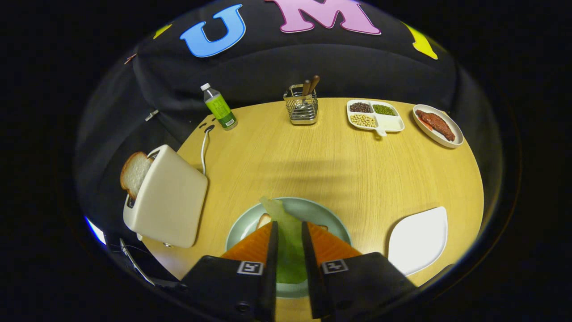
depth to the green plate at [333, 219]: 205 mm.
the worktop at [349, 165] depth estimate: 288 mm.
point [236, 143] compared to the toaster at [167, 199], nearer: The toaster at [167, 199].
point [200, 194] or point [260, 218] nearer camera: Point [260, 218].
